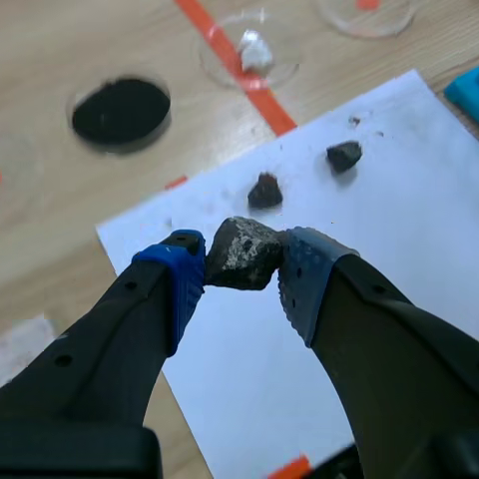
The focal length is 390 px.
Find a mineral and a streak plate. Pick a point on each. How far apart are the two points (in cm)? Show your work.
Mineral: pixel (243, 252), depth: about 12.5 cm
Streak plate: pixel (5, 353), depth: about 24.6 cm
Gap in the image plane: about 15.4 cm
Depth gap = 24.6 - 12.5 = 12.1 cm
Distance = sqrt(gap in the image plane^2 + depth gap^2) = sqrt(15.4^2 + 12.1^2) = 19.6 cm
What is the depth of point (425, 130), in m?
0.314
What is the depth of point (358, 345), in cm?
10.0
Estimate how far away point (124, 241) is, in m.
0.287
